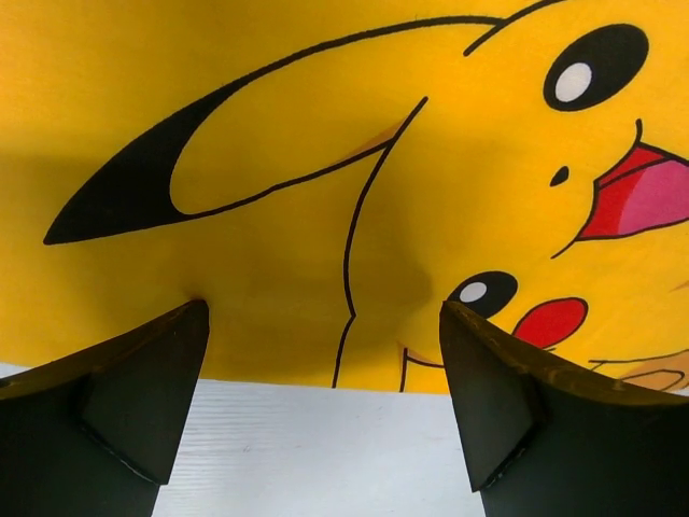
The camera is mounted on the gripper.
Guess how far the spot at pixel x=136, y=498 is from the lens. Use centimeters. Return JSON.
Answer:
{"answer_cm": 9.8}
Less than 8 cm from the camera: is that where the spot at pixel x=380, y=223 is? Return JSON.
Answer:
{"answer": false}
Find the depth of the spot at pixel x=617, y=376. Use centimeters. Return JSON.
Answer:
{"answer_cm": 21.6}
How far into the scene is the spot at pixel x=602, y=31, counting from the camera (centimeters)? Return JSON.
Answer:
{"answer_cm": 11.3}
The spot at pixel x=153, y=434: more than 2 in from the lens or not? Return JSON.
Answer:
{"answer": true}
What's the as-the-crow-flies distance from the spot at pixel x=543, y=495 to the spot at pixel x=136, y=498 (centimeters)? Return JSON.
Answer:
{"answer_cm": 8.8}
